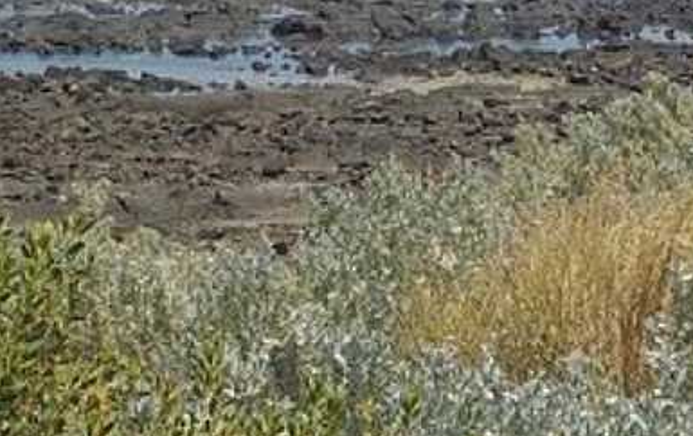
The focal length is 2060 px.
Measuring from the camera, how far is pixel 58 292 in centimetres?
440

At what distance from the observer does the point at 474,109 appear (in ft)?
91.9

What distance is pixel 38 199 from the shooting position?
72.0ft

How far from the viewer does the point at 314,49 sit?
124ft

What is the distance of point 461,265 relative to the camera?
7.84 m

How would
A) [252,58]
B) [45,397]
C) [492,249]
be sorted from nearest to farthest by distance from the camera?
[45,397] < [492,249] < [252,58]

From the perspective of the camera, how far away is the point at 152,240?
437 inches

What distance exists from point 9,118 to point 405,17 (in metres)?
16.7

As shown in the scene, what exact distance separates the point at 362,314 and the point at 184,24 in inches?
1434

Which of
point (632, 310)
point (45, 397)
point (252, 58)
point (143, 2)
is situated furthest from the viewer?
point (143, 2)

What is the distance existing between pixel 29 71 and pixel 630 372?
93.5 ft

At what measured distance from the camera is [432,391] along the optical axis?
189 inches

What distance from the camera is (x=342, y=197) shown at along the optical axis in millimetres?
10968

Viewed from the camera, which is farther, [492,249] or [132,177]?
[132,177]

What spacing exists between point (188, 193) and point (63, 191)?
129 centimetres

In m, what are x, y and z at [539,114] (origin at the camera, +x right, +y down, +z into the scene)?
(2.58, -1.39, 27.61)

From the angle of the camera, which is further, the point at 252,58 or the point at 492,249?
the point at 252,58

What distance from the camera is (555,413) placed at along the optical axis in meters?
4.58

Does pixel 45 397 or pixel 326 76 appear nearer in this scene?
pixel 45 397

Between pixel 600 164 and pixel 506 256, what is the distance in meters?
3.49

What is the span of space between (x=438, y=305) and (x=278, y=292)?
1.81ft

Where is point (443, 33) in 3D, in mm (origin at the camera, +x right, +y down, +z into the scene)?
(1900, -3614, 40430)

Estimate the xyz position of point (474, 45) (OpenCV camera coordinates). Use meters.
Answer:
(2.34, -3.16, 37.85)
